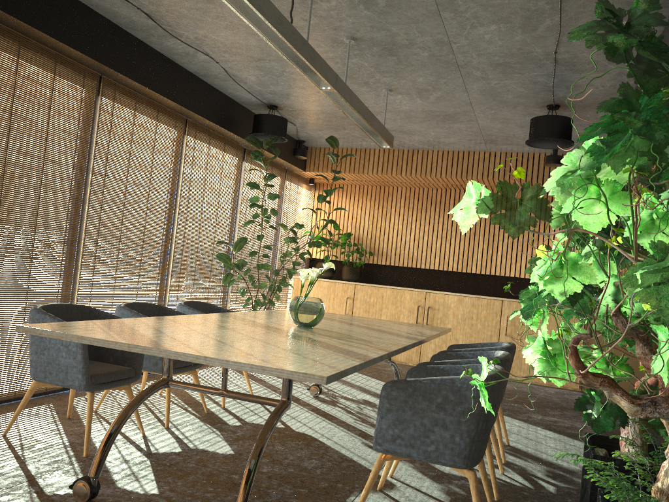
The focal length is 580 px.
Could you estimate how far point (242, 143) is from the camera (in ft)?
26.7

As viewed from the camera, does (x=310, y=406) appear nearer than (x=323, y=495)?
No

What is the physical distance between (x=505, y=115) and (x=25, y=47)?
5.12 m

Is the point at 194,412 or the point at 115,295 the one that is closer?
the point at 194,412

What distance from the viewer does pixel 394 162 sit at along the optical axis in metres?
9.39

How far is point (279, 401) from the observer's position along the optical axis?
3.39m

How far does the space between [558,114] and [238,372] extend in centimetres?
501

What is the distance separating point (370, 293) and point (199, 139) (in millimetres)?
4092

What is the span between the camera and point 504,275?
9.98 meters

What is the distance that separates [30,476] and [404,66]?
464cm

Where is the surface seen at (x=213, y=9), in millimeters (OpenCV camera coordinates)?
(-1017, -2038, 4891)

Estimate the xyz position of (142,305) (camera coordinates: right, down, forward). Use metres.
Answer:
(-1.76, 0.50, 5.31)

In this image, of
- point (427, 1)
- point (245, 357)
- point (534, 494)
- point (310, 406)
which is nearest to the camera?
point (245, 357)

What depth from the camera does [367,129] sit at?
5944mm

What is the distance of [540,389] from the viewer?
849 centimetres

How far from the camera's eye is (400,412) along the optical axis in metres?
3.17

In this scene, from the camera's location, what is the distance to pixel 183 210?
7.10m

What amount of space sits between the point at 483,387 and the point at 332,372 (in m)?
1.33

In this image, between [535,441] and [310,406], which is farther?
[310,406]

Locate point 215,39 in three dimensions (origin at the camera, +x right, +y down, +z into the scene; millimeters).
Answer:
(-1135, -2023, 5546)

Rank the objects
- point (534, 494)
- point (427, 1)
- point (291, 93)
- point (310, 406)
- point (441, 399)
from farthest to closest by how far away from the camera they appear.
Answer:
point (291, 93) > point (310, 406) > point (427, 1) > point (534, 494) > point (441, 399)

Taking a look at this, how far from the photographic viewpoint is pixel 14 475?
343cm

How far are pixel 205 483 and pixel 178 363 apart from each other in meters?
1.50
